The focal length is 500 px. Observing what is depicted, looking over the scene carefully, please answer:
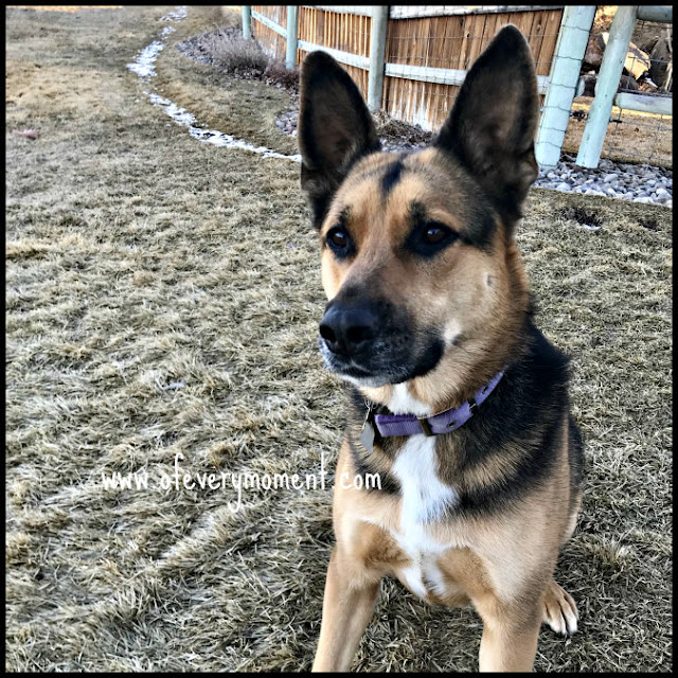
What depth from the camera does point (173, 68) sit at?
14961mm

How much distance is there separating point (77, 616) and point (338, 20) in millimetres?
11109

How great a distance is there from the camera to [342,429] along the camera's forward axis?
10.9ft

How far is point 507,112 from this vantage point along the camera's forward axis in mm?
1893

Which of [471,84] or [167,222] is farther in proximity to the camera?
[167,222]

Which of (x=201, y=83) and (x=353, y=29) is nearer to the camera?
(x=353, y=29)

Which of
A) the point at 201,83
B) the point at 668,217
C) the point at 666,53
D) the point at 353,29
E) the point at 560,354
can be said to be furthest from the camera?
the point at 201,83

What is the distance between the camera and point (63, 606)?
2.32 meters

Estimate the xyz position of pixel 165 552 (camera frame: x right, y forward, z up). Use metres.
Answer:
(-0.90, 2.58, -1.10)

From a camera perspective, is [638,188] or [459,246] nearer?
[459,246]

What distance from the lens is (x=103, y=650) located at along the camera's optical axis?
218 centimetres

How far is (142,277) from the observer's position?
16.4 feet

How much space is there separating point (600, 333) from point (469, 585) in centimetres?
294

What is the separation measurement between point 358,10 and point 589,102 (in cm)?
459

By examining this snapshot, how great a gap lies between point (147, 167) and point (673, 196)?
7.42 metres

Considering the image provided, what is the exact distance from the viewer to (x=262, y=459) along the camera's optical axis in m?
3.09

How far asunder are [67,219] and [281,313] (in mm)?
3634

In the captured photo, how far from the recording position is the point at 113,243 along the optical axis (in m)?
5.77

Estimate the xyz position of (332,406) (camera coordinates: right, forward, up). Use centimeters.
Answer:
(-5, 350, -47)

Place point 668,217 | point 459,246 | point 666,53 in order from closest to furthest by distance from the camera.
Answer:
point 459,246
point 668,217
point 666,53

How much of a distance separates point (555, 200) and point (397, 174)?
16.5ft

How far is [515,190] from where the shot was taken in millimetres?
1947

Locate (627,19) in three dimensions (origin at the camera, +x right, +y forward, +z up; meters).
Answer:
(3.36, 5.79, 3.71)
